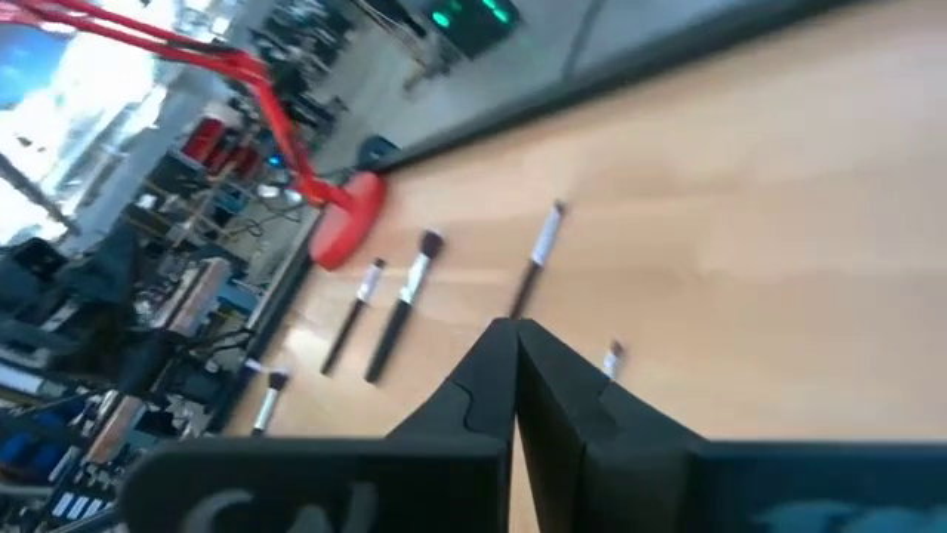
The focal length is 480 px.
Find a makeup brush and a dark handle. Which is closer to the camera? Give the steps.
Makeup brush: at (277, 376), depth ≈ 58.3 cm
Dark handle: at (403, 310), depth ≈ 44.0 cm
Comparison: 44.0 < 58.3
Closer: dark handle
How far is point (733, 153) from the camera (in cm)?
26.4
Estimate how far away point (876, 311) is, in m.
0.176
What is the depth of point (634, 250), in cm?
27.9
